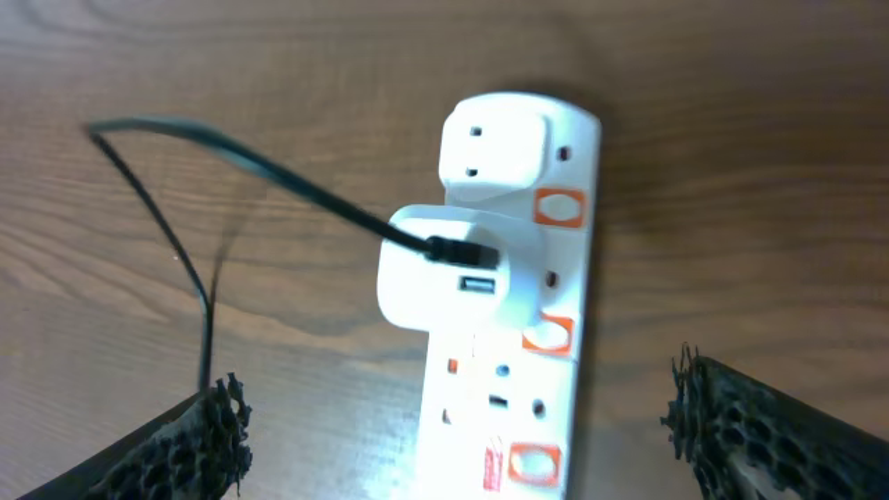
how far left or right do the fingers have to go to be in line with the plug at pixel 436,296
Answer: left 0.2 cm
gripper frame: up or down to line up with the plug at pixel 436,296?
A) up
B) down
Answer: B
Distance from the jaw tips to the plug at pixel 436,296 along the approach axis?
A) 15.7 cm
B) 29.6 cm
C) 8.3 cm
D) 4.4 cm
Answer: C
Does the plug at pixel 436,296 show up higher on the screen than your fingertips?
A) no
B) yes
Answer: B
